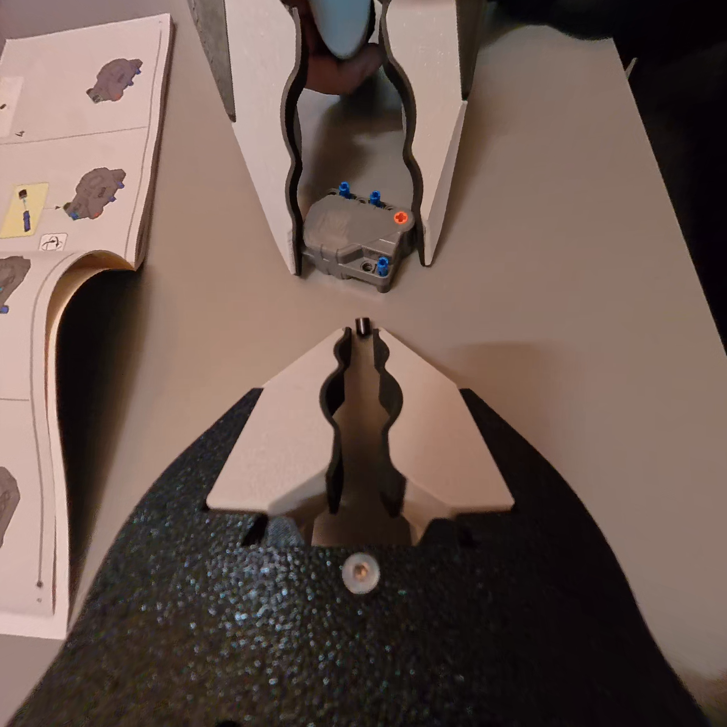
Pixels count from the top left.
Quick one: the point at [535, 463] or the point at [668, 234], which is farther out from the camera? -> point at [668, 234]
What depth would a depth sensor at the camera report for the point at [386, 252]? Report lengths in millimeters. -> 138
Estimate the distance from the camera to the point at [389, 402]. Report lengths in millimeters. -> 106
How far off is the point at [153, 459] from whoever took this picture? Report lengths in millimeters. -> 148
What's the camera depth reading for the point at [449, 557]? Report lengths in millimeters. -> 52
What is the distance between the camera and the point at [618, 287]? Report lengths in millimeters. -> 150
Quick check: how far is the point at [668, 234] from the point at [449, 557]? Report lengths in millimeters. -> 199
